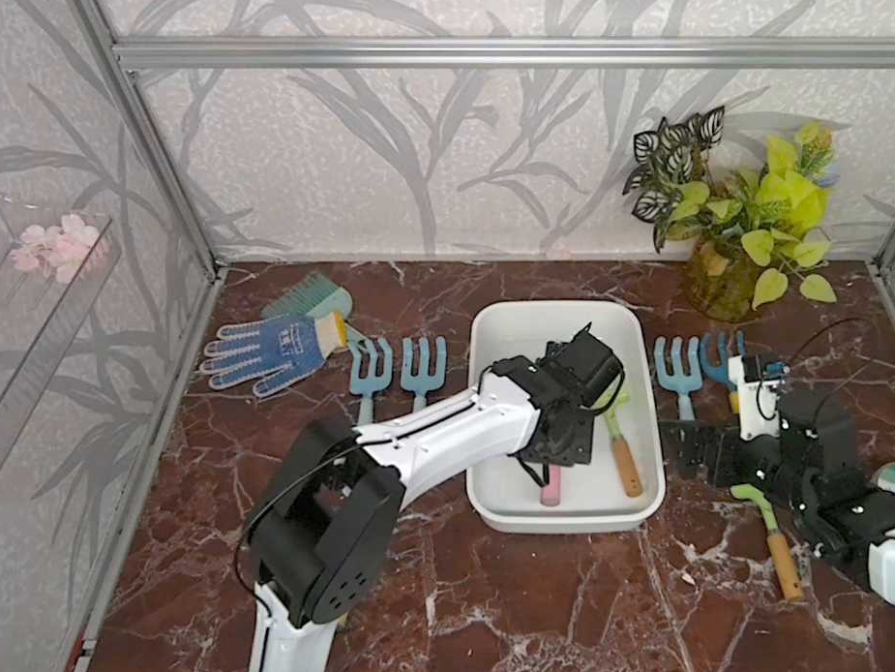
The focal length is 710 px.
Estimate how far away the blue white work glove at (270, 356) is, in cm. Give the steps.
Edge pixels: (202, 361), (339, 350)
Physical size ≈ 21.1 cm
Size in the image = sqrt((339 - 202)^2 + (361 - 350)^2) = 137 px
Depth = focal length * physical size / size in the image = 710 * 21.1 / 137 = 109.4 cm
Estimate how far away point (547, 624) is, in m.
0.850
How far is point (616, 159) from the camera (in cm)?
113.1
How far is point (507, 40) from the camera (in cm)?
96.2
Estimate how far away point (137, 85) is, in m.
0.991
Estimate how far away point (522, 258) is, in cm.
124.8
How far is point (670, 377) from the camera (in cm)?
107.4
